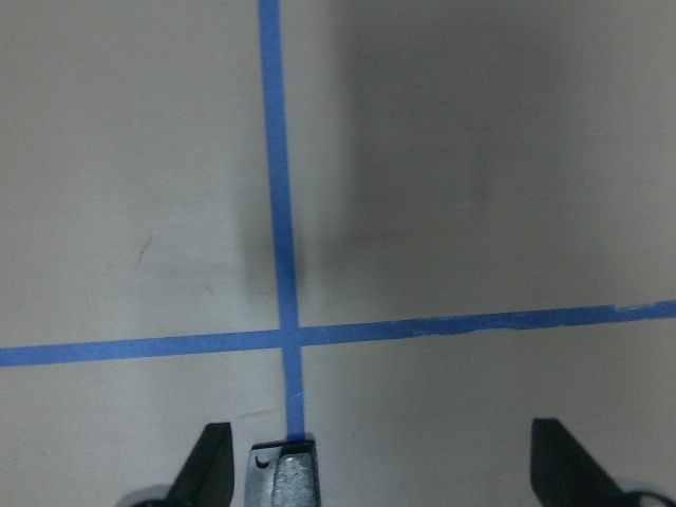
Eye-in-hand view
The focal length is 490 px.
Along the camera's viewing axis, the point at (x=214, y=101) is 237 millimeters out.
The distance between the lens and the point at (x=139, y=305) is 250 millimeters.
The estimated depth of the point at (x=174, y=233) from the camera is 246 millimeters.
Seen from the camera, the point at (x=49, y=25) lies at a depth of 227 millimeters.
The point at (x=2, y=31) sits 226 millimeters from the camera.
